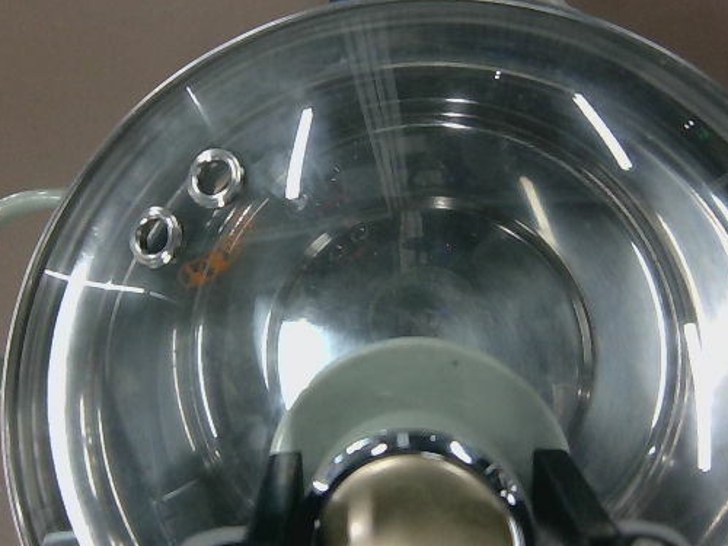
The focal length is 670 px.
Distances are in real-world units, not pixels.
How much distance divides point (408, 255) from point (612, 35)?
0.403 feet

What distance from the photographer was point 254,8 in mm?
311

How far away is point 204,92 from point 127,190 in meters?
0.038

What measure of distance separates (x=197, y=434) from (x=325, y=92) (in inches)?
5.24

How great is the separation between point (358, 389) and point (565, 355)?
14.3 centimetres

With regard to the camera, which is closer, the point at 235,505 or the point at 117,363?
the point at 117,363

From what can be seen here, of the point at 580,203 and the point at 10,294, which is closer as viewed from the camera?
the point at 580,203

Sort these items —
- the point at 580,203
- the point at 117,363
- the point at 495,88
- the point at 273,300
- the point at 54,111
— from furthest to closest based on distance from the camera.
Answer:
the point at 54,111 > the point at 273,300 > the point at 580,203 > the point at 117,363 > the point at 495,88

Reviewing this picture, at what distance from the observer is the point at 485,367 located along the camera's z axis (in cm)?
16.0

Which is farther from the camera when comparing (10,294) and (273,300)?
(10,294)

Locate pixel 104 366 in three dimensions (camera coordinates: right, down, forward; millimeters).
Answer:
(-84, 30, 220)

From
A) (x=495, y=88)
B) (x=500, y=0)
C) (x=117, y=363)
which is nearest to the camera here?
(x=500, y=0)

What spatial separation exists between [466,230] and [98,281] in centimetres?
13.9

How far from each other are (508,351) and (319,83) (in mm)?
139

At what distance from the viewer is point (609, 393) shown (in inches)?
10.44

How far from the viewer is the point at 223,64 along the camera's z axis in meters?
0.199

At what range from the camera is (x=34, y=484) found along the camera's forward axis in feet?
0.677

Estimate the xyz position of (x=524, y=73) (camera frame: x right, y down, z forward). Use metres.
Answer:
(0.047, -0.058, 0.194)

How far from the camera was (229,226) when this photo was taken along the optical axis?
0.791ft

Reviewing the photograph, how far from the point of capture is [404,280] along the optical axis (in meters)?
0.281

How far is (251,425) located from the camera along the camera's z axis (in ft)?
0.889

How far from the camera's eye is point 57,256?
0.672 feet

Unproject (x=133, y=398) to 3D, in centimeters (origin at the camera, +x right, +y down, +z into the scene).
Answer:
(-7.8, 4.2, 23.0)
